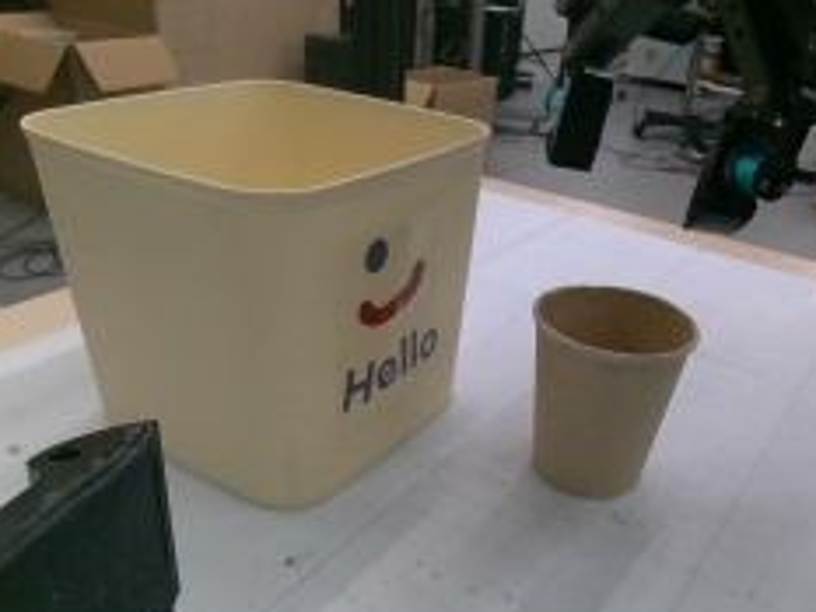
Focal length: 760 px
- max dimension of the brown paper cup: 9.9 cm
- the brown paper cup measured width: 5.8 cm
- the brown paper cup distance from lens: 32.4 cm
